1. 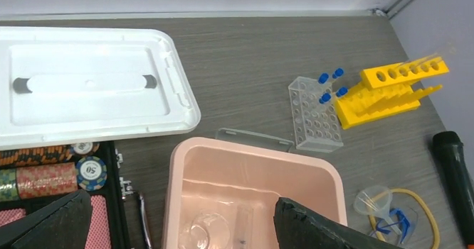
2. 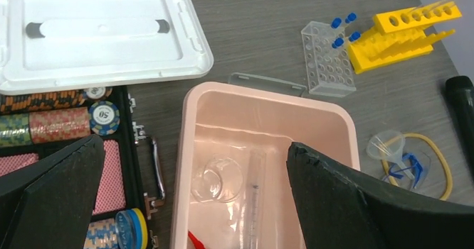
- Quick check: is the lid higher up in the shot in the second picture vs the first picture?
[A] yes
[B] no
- A
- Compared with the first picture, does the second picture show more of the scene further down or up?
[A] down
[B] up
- A
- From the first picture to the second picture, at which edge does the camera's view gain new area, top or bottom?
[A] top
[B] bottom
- B
